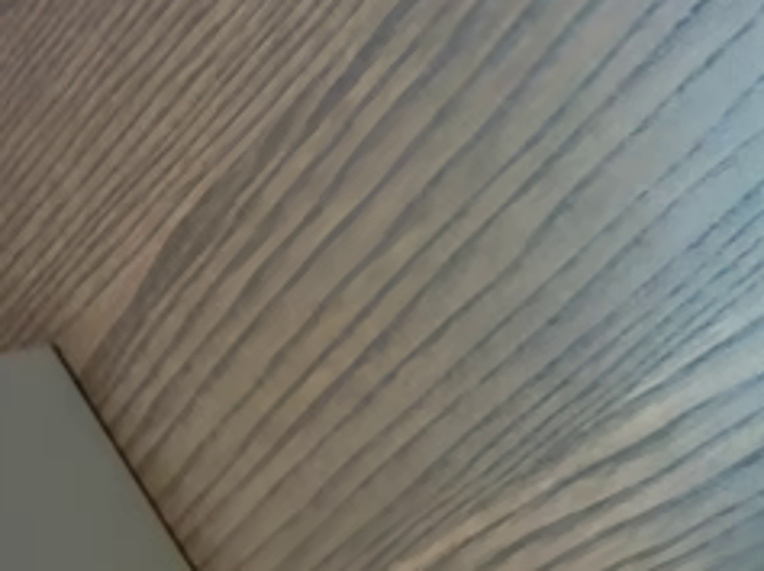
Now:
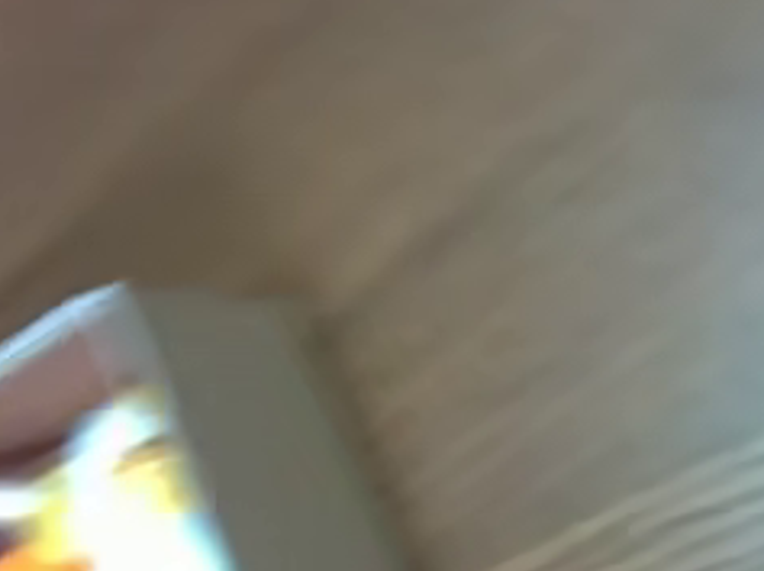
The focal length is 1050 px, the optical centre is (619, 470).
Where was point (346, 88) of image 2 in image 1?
[42, 78]
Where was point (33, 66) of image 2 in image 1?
out of view
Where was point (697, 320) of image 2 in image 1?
[492, 317]
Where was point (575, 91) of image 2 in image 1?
[304, 53]
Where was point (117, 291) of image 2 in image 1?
out of view
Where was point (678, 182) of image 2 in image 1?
[442, 153]
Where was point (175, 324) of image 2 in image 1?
out of view
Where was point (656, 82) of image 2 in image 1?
[395, 31]
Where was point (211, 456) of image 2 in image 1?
out of view
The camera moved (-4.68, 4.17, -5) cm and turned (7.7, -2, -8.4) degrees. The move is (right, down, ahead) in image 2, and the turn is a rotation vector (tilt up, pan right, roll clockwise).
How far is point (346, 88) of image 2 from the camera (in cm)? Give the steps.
Match in image 1: (42, 78)
Lens distortion: small
Without the rotation = (42, 78) rotated by (-7.7, 2, 8.4) degrees = (162, 165)
Disparity in x = 162 − 346 = -184 px
Pixels from centre = 162 − 619 = -457 px
Depth = (focal length × move right − pixels from centre × move ahead) / disparity = (1050 × (-4.68) − (-457) × (-5)) / (-184) = (-4914 − 2285) / (-184) = -7199 / (-184) = 39.1 cm
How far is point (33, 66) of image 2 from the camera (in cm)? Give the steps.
Match in image 1: out of view, so can't triangulate
Estimated depth ≈ 43.6 cm
